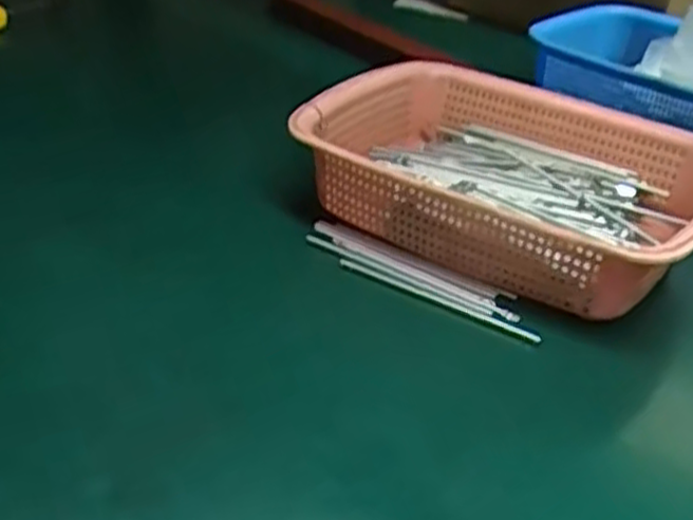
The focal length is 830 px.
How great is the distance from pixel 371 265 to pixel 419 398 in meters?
0.14

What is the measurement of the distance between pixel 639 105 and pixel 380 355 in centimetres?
47.5

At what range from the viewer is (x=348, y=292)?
0.54 meters

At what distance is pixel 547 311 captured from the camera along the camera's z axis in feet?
1.83

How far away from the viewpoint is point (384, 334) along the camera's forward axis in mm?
500

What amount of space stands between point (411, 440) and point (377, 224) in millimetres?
210

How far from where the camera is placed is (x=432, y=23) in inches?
46.39

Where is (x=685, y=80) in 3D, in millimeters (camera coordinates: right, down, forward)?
(311, -165, 772)

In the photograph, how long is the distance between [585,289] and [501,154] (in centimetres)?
19.1

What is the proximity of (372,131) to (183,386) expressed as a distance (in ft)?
1.09

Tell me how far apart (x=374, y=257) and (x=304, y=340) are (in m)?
0.12

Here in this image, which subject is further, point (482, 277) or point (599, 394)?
point (482, 277)

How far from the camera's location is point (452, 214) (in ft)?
1.83

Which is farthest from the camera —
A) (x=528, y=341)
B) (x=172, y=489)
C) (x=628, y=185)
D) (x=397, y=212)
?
(x=628, y=185)

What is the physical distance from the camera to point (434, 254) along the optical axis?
58.1cm

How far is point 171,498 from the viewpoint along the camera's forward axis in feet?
1.28

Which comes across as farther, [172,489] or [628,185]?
[628,185]

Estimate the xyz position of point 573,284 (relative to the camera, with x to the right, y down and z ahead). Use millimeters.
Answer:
(144, 16, 532)

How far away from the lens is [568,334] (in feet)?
1.77

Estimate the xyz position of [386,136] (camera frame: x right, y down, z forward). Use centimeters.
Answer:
(3.5, -10.9, 73.4)

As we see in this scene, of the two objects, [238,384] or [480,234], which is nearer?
[238,384]

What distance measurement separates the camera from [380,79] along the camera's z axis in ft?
2.31

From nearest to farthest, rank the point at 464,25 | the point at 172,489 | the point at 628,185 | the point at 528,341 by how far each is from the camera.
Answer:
the point at 172,489 → the point at 528,341 → the point at 628,185 → the point at 464,25
